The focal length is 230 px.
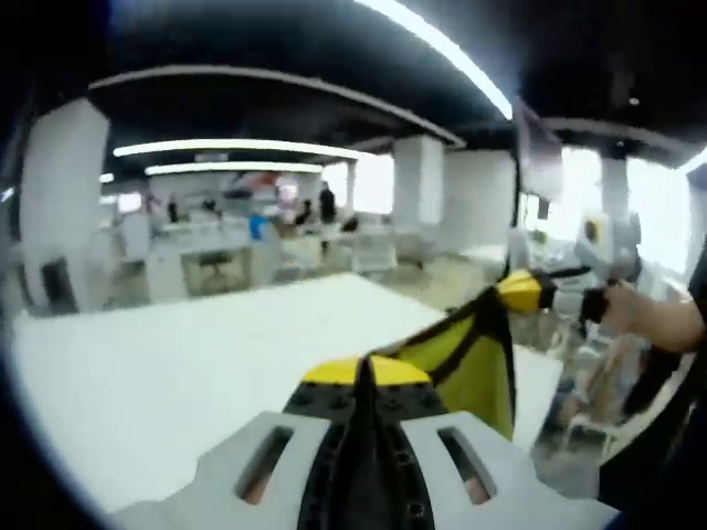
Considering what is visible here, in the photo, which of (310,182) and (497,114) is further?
(310,182)

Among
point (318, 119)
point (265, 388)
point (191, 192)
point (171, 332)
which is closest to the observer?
point (265, 388)

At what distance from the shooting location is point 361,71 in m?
2.379

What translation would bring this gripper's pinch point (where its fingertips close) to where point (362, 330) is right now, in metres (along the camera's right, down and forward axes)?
(0.002, 0.198, 0.652)

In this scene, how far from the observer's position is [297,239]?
96.89 inches

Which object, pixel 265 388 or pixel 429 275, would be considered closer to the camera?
pixel 265 388

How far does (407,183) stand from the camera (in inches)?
175.12

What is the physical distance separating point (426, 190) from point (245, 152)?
455.5 centimetres

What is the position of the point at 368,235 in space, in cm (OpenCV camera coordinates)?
(6.5, -26.4, 283.4)

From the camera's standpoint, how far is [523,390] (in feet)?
1.451

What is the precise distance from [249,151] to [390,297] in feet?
18.964

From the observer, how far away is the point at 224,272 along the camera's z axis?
2.836 meters

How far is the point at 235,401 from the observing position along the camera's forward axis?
40.1 cm

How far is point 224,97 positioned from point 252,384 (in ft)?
12.317

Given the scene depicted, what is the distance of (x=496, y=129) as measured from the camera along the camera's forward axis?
3.687 meters

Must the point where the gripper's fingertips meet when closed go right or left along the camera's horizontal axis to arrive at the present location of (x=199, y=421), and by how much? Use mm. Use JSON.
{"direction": "left", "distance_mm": 341}

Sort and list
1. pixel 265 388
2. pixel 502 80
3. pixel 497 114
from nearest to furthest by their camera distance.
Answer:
pixel 265 388 < pixel 502 80 < pixel 497 114

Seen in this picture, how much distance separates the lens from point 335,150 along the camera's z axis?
521.3cm

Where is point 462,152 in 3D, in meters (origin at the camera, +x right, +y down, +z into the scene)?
(2.213, -2.335, 4.551)

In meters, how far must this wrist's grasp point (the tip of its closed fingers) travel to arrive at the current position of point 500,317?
0.159

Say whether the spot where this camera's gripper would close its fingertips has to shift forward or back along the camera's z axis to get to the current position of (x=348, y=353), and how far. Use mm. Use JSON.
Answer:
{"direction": "forward", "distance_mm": 516}

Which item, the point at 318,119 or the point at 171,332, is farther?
the point at 318,119

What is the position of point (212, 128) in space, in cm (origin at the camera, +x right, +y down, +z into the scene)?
(-285.2, -244.7, 329.0)

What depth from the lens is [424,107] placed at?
130.80 inches

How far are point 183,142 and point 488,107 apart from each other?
571.6cm

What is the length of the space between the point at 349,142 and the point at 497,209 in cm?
362.9

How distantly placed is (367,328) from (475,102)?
3.884 m
